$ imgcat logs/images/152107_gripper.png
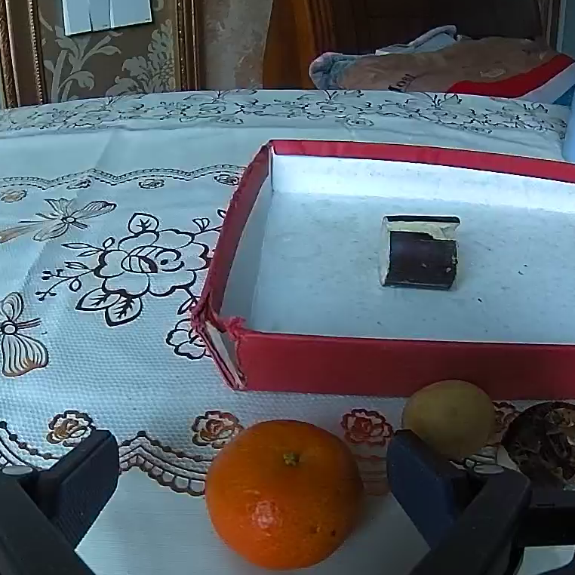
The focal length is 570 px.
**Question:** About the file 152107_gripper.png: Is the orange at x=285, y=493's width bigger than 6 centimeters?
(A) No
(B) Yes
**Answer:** A

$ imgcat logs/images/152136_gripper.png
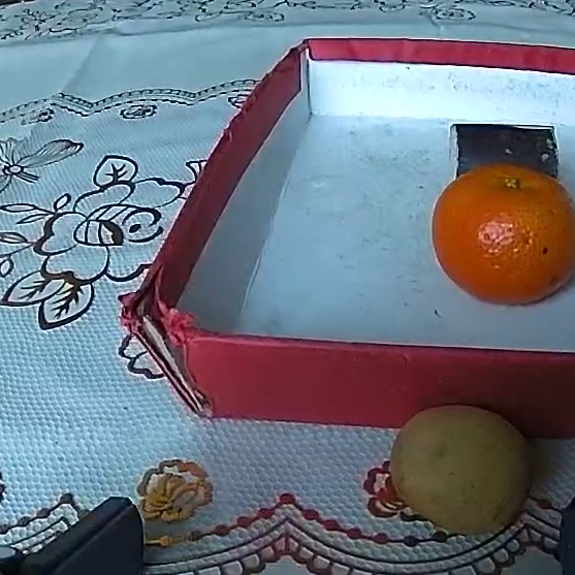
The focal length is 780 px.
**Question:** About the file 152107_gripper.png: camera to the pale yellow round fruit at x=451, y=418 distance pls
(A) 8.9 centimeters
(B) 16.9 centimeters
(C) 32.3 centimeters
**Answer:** B

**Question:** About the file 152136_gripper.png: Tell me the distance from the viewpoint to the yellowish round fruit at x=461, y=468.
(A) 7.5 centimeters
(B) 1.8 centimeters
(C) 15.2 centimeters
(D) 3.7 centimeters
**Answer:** C

